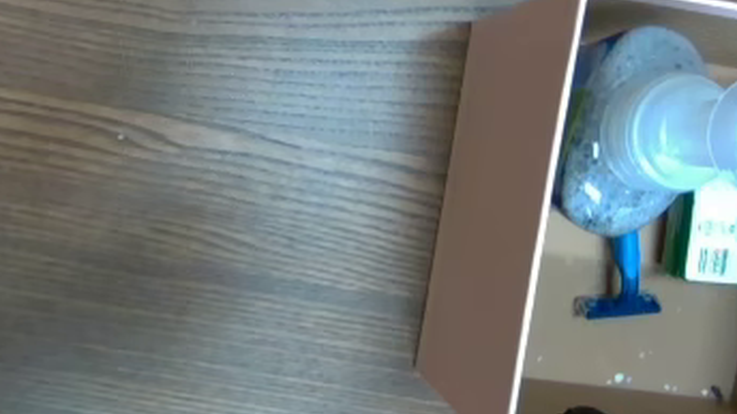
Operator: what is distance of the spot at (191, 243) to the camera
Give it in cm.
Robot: 34 cm
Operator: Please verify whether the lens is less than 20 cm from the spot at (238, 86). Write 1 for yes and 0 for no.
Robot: 0
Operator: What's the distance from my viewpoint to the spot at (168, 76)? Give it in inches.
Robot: 13 in
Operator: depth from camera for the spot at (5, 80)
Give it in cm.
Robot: 31 cm
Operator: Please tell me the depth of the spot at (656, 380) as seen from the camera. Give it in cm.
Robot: 41 cm
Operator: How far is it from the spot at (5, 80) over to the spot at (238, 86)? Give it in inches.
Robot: 4 in
